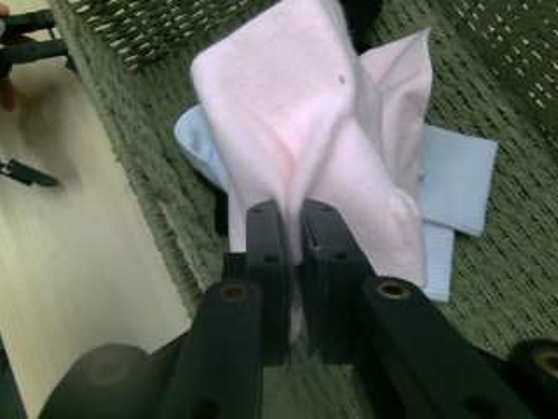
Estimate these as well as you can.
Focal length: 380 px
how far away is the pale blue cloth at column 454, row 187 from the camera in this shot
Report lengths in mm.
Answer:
266 mm
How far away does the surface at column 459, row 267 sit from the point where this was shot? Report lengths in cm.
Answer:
26.9 cm
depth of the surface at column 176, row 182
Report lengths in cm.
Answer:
27.0 cm
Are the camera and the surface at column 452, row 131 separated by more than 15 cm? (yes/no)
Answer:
Yes
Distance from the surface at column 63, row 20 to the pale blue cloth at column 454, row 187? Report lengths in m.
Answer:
0.266 m
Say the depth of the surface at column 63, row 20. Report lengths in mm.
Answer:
209 mm
